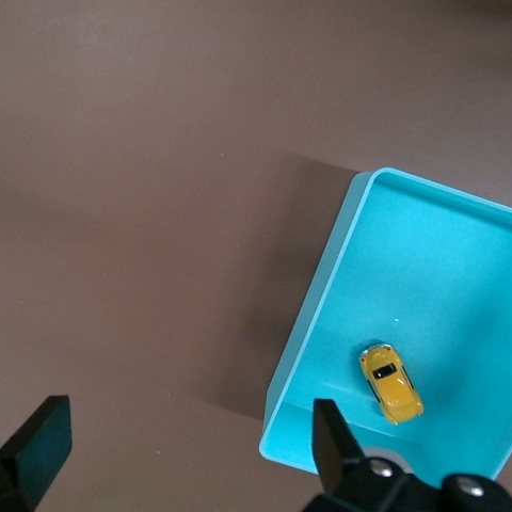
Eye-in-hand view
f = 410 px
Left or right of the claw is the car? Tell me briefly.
Right, judging by the image.

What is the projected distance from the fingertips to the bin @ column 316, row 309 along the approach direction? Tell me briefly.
0.229 metres ahead.

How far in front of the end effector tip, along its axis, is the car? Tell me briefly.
Around 0.299 metres to go.

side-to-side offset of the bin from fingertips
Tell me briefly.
Roughly 0.103 metres right.

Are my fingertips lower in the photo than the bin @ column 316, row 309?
Yes.

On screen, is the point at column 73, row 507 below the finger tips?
Yes.

